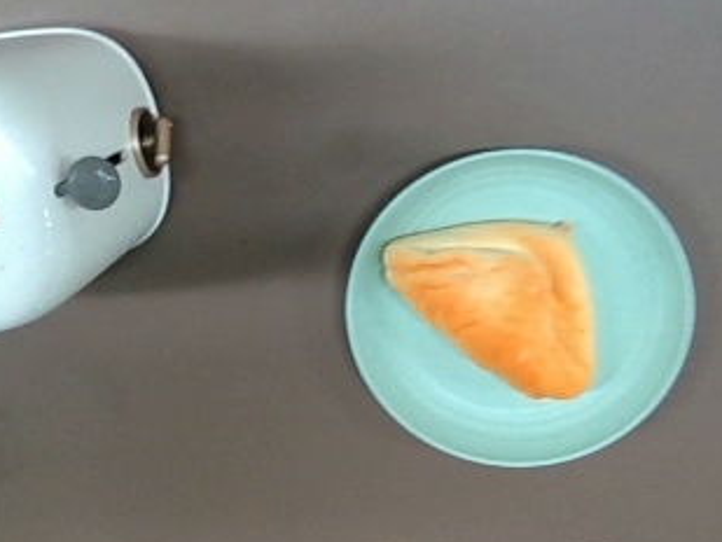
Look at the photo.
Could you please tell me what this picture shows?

It shows a golden-brown, roughly triangular piece of bread or pastry on a light blue-green plate, with part of a white appliance at the left.

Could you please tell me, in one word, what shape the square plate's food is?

Triangular (the plate is round)

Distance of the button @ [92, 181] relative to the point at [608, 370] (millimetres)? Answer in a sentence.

A string stretched from the point at [608, 370] to the button @ [92, 181] would measure 325 mm.

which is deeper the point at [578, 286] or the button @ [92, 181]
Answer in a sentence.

From the camera's viewpoint, the farther of the point at [578, 286] and the button @ [92, 181] is the point at [578, 286].

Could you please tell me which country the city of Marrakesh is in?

It is in Morocco.

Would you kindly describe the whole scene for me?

A round, light turquoise plate holding a golden-brown piece of bread or pastry sits on a plain grey-brown surface. At the left edge, part of a glossy white object, possibly a toaster, is visible with a grey lever and a copper-coloured knob. The white object casts a soft shadow across the surface.

